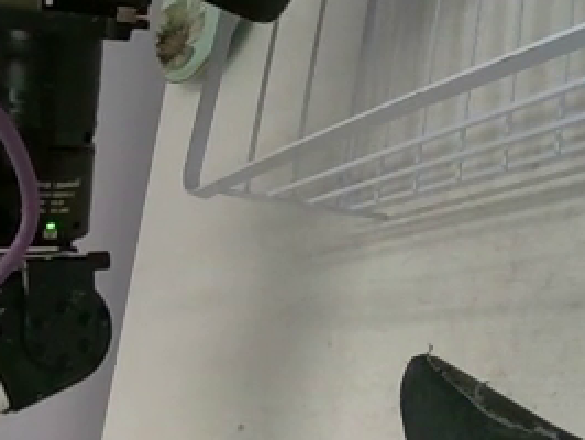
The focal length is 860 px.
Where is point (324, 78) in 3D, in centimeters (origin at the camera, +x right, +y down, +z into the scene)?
(2.1, -9.9, 62.4)

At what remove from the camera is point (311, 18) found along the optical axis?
66.3cm

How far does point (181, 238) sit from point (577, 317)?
0.433 meters

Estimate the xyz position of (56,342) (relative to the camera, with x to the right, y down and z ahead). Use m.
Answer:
(-0.118, 0.061, 0.418)

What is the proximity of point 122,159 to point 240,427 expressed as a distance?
0.392 metres

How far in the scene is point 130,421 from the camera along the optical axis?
751 millimetres

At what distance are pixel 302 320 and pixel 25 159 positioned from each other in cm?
22.8

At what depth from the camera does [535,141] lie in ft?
1.439

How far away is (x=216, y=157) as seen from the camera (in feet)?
2.423

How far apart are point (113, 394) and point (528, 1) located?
0.521 meters

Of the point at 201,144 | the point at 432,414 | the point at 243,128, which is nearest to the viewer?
the point at 432,414

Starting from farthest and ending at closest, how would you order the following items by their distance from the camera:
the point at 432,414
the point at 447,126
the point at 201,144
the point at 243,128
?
the point at 243,128, the point at 201,144, the point at 447,126, the point at 432,414

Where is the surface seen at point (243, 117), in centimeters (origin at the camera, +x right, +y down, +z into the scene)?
(-4.2, -8.3, 71.7)

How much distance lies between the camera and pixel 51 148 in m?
0.422

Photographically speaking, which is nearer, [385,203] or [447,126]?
[447,126]

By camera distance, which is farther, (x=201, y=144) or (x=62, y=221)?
(x=201, y=144)

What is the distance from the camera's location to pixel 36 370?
41.8cm

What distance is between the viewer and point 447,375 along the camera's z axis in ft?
0.446

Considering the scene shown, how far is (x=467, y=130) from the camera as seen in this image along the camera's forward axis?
482mm

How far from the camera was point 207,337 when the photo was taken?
2.197 feet

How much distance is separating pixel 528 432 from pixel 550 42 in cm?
19.3

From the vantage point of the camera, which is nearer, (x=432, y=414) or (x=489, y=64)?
(x=432, y=414)

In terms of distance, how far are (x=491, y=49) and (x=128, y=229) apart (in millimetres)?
495
